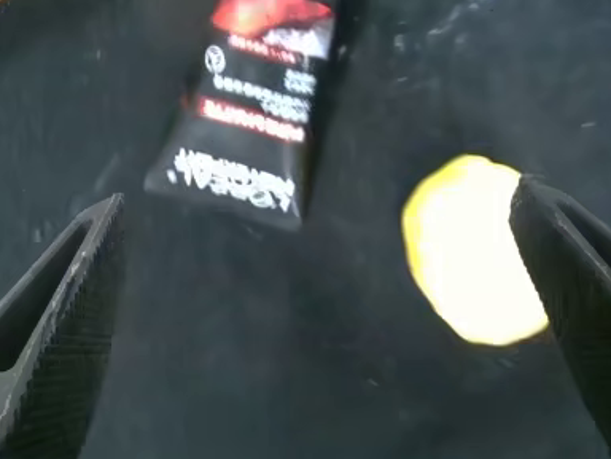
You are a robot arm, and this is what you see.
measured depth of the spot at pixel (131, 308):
25 centimetres
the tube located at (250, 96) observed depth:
22 centimetres
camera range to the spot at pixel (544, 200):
12 centimetres
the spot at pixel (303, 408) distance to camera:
26 centimetres
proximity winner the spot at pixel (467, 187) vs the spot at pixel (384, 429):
the spot at pixel (467, 187)
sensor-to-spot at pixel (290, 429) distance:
26 centimetres
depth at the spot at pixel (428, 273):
22 centimetres
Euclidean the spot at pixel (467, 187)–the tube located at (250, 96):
10 centimetres
